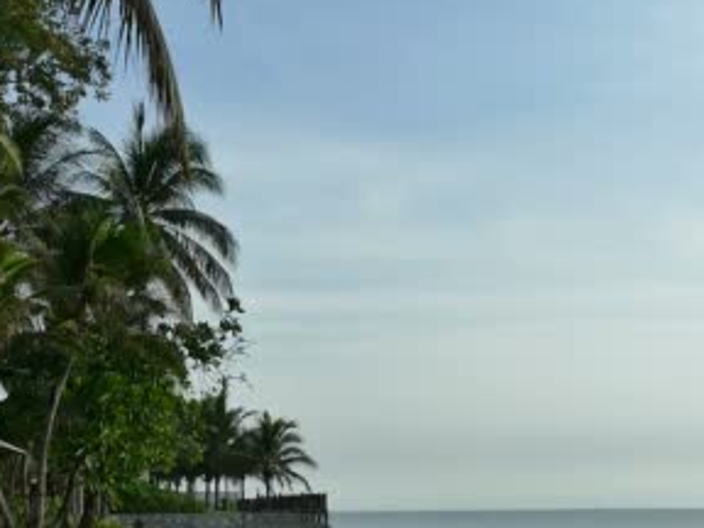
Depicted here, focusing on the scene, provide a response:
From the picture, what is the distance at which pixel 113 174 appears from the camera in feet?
99.2

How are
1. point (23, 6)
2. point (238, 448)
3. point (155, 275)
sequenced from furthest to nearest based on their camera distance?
point (238, 448) > point (155, 275) > point (23, 6)

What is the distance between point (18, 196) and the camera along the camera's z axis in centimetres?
2405

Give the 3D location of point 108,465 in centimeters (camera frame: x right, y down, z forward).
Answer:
(-494, 411, 2548)

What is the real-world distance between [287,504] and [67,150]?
2871cm

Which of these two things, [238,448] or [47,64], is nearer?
[47,64]

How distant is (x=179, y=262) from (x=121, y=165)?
2.87 m

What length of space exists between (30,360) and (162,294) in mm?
4365

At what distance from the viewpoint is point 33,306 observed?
22446mm

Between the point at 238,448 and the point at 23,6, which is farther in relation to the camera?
the point at 238,448

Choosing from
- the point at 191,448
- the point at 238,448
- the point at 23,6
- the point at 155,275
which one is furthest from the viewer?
the point at 238,448

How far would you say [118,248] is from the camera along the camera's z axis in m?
23.2

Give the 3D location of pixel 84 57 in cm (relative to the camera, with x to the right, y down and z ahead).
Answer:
(-452, -350, 2110)

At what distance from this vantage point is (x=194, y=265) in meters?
31.3

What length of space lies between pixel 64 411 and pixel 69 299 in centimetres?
503

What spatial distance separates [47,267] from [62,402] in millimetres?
3886

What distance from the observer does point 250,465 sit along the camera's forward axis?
79227 mm

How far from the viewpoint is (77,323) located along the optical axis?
22.9m

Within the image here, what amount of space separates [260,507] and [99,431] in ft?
113

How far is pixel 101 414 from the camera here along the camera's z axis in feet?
83.0

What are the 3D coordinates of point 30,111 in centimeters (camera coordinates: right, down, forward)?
(-582, -277, 2252)

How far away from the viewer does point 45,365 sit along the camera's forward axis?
83.1ft
